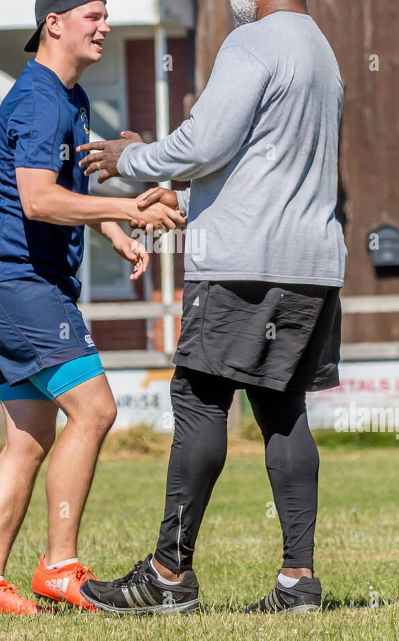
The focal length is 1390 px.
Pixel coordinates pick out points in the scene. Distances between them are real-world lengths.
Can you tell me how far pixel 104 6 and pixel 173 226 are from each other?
3.02ft

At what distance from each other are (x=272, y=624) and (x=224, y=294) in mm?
1013

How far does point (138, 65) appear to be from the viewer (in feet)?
57.7

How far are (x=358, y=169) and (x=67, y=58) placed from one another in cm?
1164

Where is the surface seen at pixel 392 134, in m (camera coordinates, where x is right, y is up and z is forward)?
(2.23, 2.15, 16.07)

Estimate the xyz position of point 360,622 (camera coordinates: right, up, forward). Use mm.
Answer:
(494, -925, 4303)

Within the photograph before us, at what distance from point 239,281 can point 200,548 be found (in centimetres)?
246

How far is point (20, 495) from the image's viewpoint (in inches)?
191

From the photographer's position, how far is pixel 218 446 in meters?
4.46

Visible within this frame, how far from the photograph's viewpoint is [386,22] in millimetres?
16103

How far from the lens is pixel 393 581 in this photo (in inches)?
211

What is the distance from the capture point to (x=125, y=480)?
1014 centimetres

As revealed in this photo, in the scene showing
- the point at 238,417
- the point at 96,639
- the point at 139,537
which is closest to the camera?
the point at 96,639

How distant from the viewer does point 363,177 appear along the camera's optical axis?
16.2m

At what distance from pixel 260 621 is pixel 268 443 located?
0.60 meters

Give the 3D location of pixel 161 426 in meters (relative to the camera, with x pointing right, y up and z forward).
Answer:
(-0.35, -0.97, 12.77)

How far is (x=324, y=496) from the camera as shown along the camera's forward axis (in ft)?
28.4

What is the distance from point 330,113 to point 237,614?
5.37 ft

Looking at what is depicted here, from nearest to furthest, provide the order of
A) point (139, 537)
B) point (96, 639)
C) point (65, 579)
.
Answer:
1. point (96, 639)
2. point (65, 579)
3. point (139, 537)

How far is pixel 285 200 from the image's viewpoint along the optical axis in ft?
14.2

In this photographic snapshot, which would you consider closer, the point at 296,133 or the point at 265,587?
the point at 296,133

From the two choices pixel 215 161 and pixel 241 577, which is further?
pixel 241 577

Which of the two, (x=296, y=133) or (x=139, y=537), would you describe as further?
(x=139, y=537)
